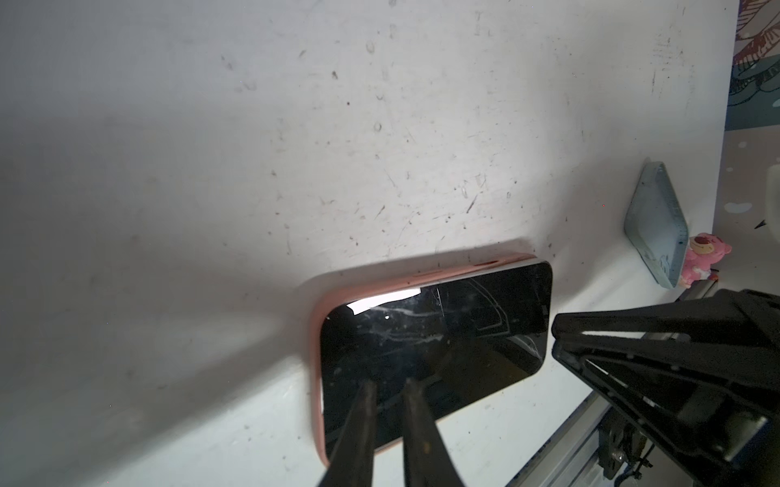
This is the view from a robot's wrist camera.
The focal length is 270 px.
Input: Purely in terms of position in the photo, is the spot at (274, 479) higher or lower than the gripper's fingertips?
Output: The spot at (274, 479) is lower in the photo.
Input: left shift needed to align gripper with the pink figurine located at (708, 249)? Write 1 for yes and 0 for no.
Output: 0
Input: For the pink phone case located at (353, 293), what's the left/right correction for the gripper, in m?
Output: With respect to the gripper tips, the lateral displacement of the pink phone case located at (353, 293) is 0.013 meters left.
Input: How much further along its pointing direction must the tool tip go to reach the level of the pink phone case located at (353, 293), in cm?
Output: In the pointing direction, the distance still to close between the jaws and the pink phone case located at (353, 293) is 3.3 centimeters.
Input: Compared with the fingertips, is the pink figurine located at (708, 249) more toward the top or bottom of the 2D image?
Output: The pink figurine located at (708, 249) is closer to the top edge than the fingertips.
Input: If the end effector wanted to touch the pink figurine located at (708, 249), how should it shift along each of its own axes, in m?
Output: The fingertips will meet the pink figurine located at (708, 249) after a gripper-frame move of 0.383 meters right, 0.069 meters down and 0.218 meters forward.
